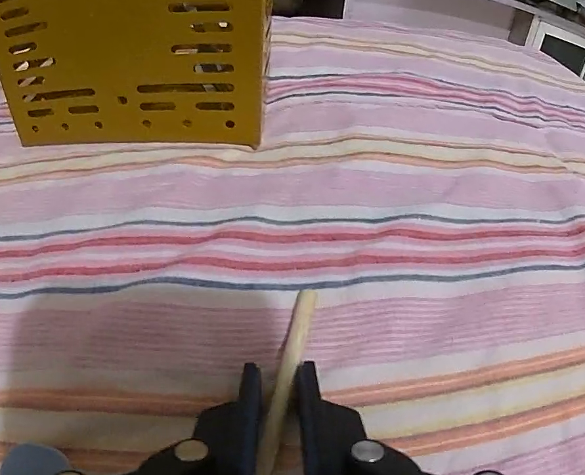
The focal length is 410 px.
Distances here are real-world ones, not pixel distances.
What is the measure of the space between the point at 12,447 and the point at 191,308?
0.079 m

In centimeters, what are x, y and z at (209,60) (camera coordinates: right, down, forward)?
(-3.8, -8.5, 17.6)

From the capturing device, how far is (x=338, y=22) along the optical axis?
13.58 inches

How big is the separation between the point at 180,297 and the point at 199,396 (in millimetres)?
37

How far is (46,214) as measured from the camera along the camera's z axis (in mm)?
161

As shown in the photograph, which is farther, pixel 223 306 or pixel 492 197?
pixel 492 197

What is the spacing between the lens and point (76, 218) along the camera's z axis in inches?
6.24

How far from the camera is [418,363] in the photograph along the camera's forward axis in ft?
0.413

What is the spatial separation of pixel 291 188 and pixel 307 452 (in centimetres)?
12.1

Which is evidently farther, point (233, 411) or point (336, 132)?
point (336, 132)

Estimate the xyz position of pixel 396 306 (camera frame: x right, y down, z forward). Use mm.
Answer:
(38, 24, 141)

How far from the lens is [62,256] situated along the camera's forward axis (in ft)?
0.472

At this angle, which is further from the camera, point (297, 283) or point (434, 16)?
point (434, 16)

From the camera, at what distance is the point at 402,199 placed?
0.180 m

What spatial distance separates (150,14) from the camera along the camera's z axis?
0.517 feet

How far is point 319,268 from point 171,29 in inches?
5.01

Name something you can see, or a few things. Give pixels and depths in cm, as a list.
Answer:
- pink striped cloth (472,205): 18.1 cm
- yellow perforated holder (130,34): 16.4 cm
- single chopstick (299,316): 13.5 cm
- grey-blue spoon (25,474): 8.2 cm

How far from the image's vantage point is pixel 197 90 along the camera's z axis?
18.9 centimetres
